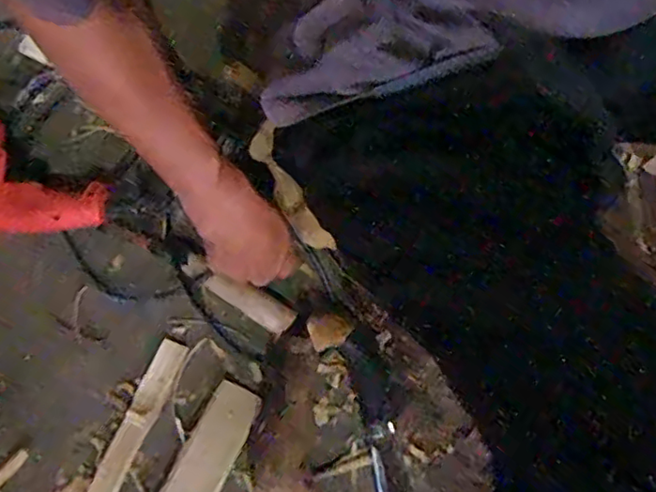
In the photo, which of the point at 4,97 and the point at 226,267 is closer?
the point at 226,267

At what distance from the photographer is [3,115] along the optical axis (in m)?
0.65

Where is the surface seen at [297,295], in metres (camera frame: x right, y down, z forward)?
(-0.031, 0.050, 0.641)

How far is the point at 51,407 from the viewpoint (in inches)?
24.29

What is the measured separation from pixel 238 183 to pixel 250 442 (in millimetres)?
289

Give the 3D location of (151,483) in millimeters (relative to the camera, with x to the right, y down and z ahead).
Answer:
(-167, 224, 607)

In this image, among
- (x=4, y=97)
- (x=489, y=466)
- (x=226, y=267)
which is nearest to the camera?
(x=226, y=267)

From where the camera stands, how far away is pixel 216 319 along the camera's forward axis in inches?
24.96

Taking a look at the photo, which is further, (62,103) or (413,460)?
(62,103)

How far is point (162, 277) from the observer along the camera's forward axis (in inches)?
25.10

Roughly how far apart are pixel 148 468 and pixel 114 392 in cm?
7.9

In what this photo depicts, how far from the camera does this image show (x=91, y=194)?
60.1 centimetres

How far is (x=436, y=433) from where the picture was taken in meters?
0.61

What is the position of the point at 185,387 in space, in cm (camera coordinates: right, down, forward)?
(-14.1, 13.9, 62.3)

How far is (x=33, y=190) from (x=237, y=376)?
0.28 meters

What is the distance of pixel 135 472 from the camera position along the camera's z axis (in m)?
0.61

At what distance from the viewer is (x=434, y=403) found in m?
0.61

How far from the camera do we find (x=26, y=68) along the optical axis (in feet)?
2.23

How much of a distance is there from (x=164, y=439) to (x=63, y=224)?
233 mm

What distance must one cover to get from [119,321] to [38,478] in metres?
0.16

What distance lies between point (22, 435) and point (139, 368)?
0.399 feet

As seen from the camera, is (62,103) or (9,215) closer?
(9,215)

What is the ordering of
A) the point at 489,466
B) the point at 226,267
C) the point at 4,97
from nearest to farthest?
1. the point at 226,267
2. the point at 489,466
3. the point at 4,97
